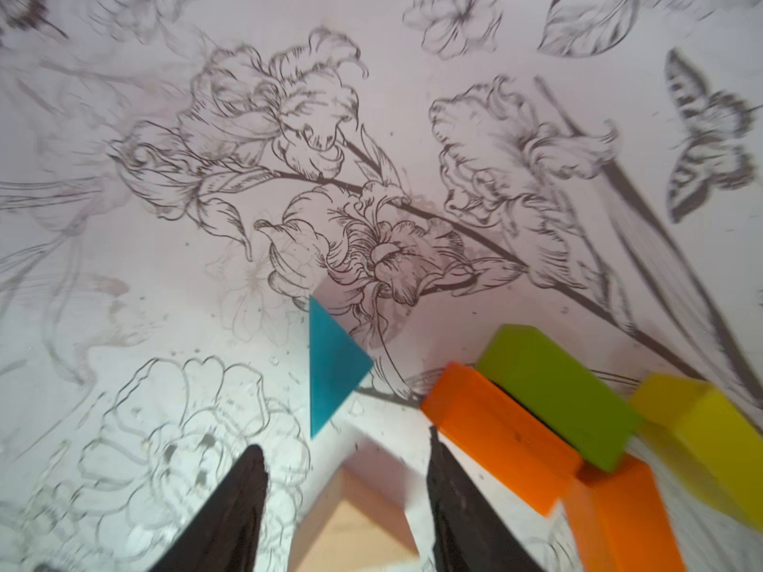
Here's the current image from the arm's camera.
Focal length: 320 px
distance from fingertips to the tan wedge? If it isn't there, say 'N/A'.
About 6.3 centimeters from the tan wedge.
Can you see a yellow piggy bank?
No
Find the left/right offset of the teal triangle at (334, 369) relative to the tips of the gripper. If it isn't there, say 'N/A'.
About 0.5 centimeters left, I think.
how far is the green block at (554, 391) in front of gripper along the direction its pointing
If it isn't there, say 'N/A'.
5.0 centimeters along the approach axis.
